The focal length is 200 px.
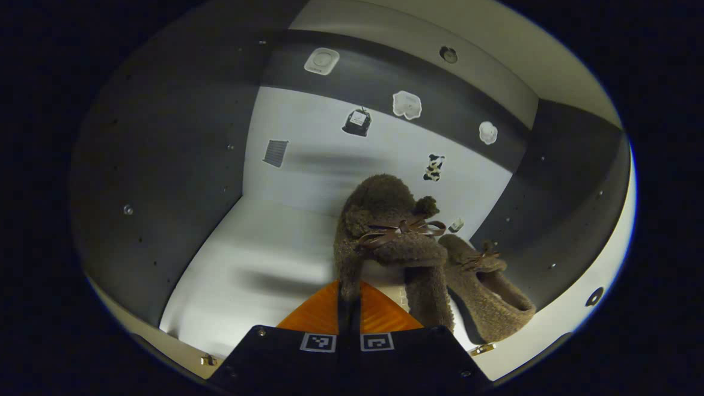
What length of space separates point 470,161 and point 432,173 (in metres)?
0.08

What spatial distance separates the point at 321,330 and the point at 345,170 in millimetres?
249

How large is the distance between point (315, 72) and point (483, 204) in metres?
0.41

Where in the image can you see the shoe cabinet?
(163,177)

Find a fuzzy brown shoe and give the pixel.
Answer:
[386, 231]

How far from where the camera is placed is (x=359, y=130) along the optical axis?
257 millimetres

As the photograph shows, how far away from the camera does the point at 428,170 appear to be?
0.30 metres

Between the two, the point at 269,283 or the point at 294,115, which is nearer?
the point at 269,283

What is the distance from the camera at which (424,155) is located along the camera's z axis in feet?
0.93

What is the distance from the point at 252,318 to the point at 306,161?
241 millimetres

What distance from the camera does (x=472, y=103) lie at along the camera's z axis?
9.14 inches

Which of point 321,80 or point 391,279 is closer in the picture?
point 391,279

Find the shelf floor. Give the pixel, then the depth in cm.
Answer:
(247,262), 18.3 cm

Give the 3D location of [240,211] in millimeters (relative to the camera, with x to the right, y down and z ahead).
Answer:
(-168, 23, 254)

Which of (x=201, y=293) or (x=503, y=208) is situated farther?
(x=503, y=208)

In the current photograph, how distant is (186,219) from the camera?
0.14 metres

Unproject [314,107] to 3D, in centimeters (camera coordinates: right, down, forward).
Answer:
(-5.1, -14.1, 23.3)

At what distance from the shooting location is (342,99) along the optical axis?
23.0 cm

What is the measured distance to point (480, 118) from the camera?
0.25 m

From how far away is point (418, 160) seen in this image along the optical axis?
11.27 inches
